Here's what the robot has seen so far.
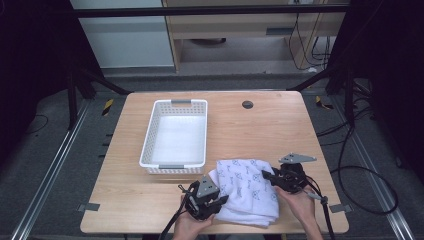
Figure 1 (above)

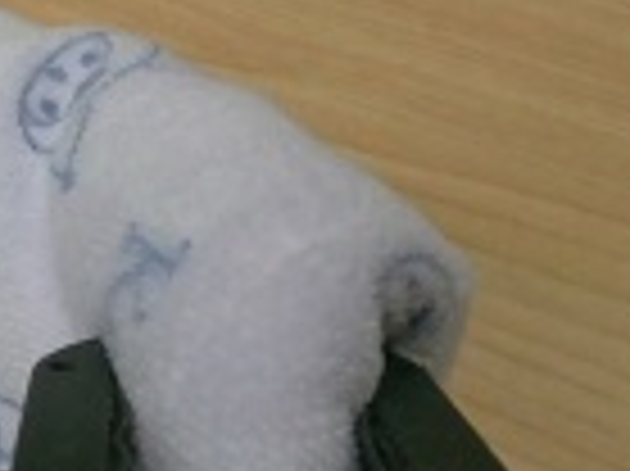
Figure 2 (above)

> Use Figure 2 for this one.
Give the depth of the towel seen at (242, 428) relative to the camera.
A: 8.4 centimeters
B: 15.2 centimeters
A
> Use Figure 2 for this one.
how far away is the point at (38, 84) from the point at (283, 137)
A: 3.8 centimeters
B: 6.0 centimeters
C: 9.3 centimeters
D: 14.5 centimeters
A
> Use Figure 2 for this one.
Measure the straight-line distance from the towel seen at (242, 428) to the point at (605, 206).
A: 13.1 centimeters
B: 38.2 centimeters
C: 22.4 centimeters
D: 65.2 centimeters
A
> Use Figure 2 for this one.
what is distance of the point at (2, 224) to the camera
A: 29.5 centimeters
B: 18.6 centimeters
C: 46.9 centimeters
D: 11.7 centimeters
D
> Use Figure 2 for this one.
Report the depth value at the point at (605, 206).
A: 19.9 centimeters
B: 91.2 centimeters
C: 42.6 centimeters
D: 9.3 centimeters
A
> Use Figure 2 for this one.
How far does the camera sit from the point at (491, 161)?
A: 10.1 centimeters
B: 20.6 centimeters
B
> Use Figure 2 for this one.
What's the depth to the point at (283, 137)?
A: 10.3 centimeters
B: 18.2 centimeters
A
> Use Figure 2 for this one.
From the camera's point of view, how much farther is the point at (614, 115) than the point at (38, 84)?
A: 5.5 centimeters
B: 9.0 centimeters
B
